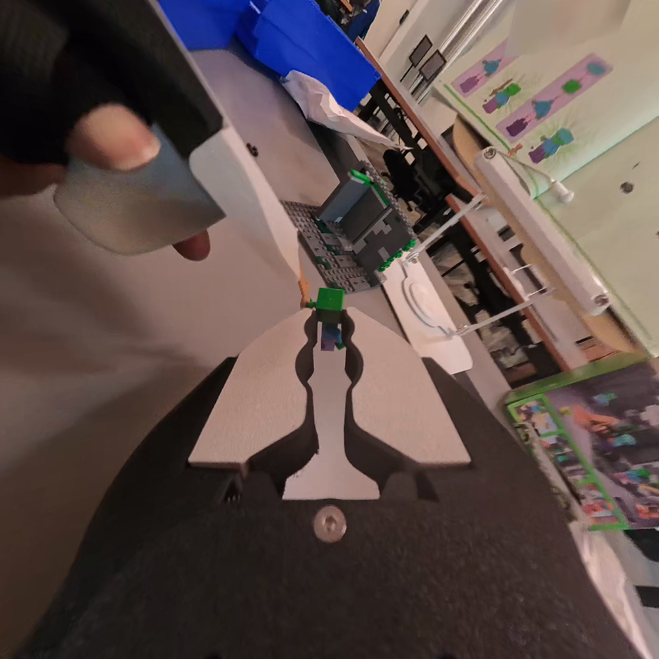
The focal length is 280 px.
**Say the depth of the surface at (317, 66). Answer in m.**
0.498

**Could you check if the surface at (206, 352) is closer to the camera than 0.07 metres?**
no

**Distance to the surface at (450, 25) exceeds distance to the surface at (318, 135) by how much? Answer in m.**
3.467

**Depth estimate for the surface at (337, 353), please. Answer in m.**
0.251

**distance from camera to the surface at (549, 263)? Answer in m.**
0.299

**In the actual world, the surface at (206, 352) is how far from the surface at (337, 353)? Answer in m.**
0.115

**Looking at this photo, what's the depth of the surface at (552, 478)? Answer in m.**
0.400

